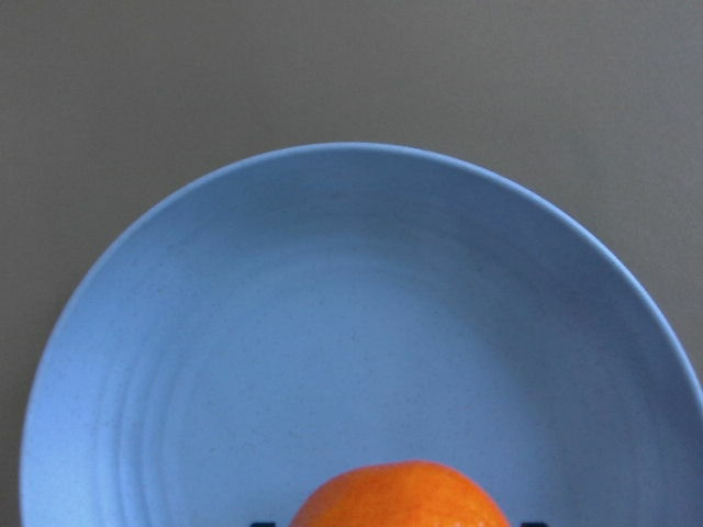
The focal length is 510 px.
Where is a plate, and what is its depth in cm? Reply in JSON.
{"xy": [330, 329], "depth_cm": 18.9}
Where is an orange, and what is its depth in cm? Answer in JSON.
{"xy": [401, 496], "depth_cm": 15.4}
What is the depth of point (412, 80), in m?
0.190
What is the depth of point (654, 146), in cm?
17.7
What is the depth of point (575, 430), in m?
0.174
